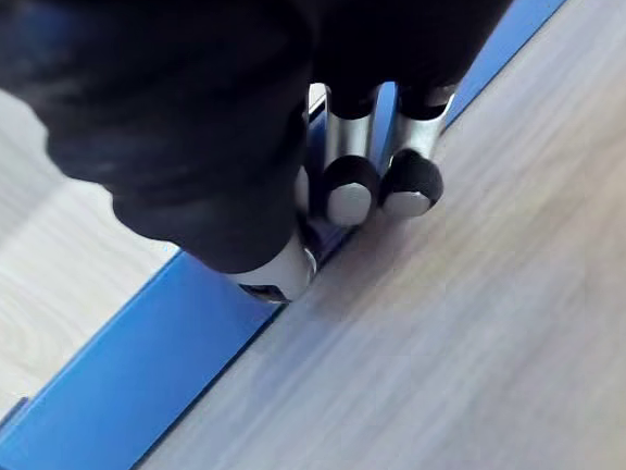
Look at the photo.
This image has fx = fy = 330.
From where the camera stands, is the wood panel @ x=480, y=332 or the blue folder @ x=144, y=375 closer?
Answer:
I'd say the wood panel.
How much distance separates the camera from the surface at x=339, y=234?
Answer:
It's 0.137 m away.
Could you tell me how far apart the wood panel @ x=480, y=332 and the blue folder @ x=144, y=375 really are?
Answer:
Approximately 0.118 m.
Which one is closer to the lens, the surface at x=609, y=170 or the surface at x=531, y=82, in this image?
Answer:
The surface at x=609, y=170, I think.
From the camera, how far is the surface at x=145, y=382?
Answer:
Its depth is about 0.122 m.
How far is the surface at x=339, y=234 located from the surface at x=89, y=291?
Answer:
I'd say 0.257 m.
